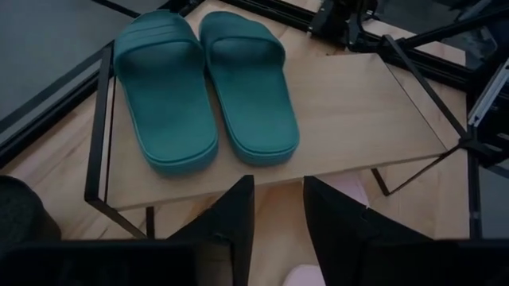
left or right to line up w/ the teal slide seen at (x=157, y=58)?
I'm going with left.
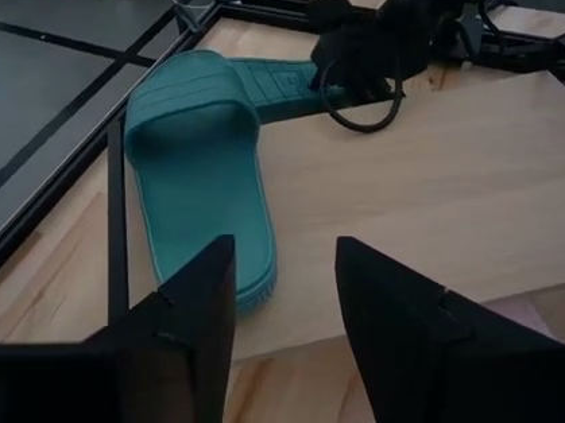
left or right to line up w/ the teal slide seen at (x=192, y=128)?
I'm going with left.
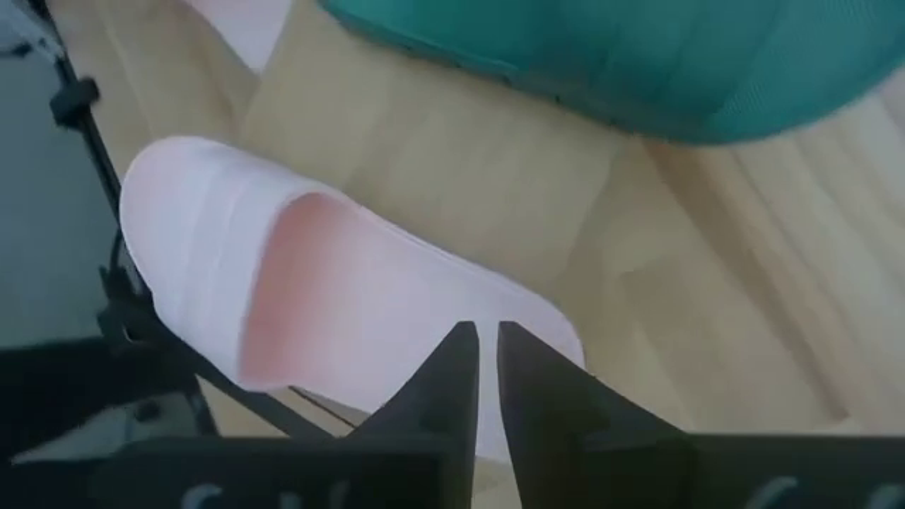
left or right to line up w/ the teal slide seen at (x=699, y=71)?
I'm going with right.
